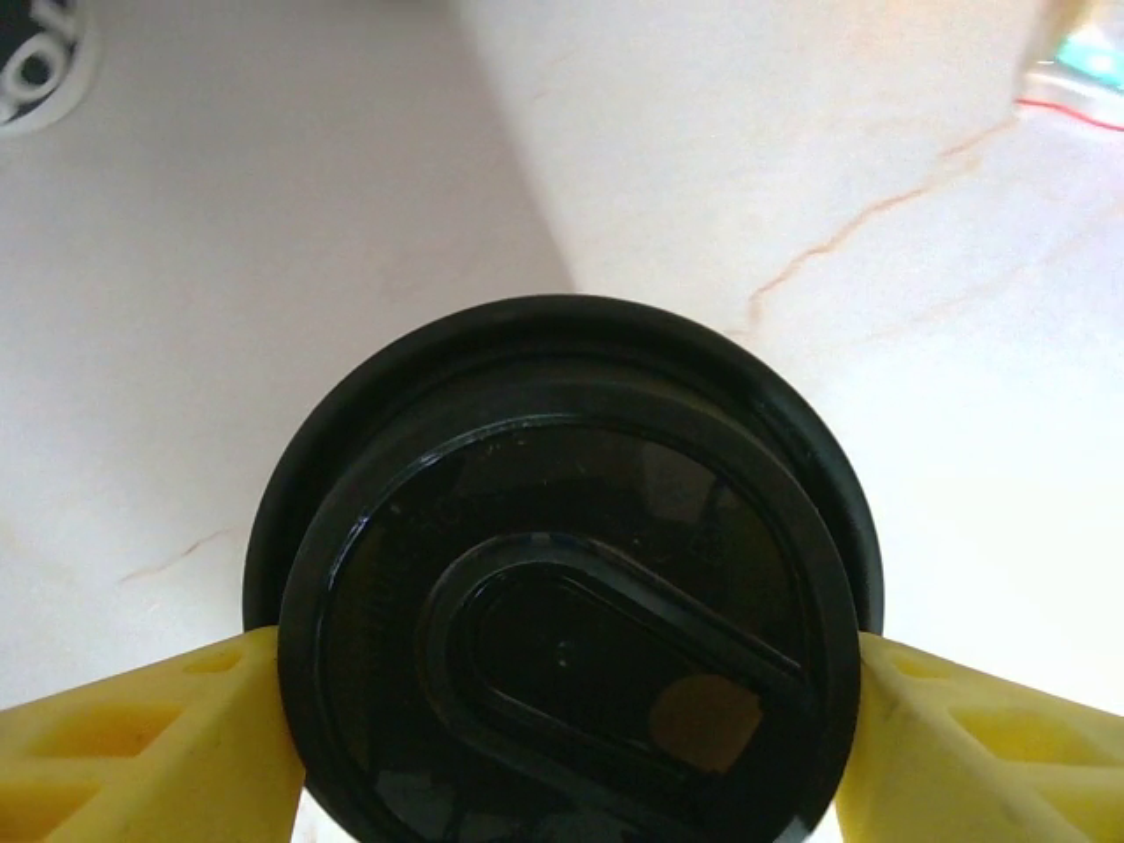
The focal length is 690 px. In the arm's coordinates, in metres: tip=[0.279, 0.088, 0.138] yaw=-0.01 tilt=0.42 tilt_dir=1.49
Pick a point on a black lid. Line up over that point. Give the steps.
Black lid: pixel (562, 615)
Going straight down, the gripper lands at: (568, 668)
Error right in the picture ≈ -0.001 m
Error up in the picture ≈ 0.010 m
Picture right, in the arm's axes = (cos(yaw), sin(yaw)) = (cos(-0.01), sin(-0.01)) = (1.000, -0.010)
Picture up, in the arm's axes = (-sin(yaw), cos(yaw)) = (0.010, 1.000)
Move = error right * picture right + error up * picture up = -0.001 * (1.000, -0.010) + 0.010 * (0.010, 1.000) = (-0.001, 0.010) m
New position = tip + move = (0.279, 0.088) + (-0.001, 0.010) = (0.278, 0.098) m
Length of the move = sqrt((-0.001)^2 + 0.010^2) = 0.010 m
Lined up to begin with (within 0.02 m)? 0.010 < 0.02, so yes
